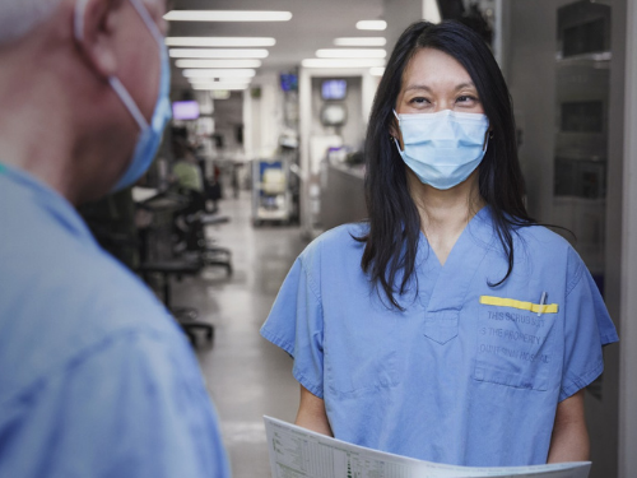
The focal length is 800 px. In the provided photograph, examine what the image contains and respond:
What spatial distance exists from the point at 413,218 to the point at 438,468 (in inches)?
21.9

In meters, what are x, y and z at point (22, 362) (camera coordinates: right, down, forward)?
(-0.20, 0.08, 0.55)

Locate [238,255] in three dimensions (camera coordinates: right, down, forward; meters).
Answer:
(-0.99, 0.21, 10.03)

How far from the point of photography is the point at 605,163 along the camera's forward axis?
6.95 ft

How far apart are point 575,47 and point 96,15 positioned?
1.94 metres

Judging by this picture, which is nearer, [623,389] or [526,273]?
[526,273]

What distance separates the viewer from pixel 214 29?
865 centimetres

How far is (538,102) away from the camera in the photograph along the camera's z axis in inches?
104

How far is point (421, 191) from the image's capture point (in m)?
1.58

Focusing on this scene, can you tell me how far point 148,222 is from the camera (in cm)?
701

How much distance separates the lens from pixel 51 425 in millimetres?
555

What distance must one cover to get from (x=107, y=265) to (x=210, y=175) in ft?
60.9

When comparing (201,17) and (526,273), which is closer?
(526,273)

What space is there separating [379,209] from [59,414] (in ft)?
3.43

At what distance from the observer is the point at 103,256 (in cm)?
62

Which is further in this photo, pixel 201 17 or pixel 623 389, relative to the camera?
pixel 201 17

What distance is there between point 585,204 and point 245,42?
27.7 feet

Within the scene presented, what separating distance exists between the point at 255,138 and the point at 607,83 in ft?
70.7

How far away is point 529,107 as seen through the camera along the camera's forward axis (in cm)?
274

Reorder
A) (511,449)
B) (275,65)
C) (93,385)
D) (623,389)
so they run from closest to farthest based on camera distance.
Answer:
1. (93,385)
2. (511,449)
3. (623,389)
4. (275,65)

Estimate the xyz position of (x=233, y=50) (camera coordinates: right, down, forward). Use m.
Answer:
(-1.17, -2.61, 11.13)

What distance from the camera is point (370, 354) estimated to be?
4.66ft

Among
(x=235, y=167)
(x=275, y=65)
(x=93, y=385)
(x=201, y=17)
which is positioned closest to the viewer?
(x=93, y=385)
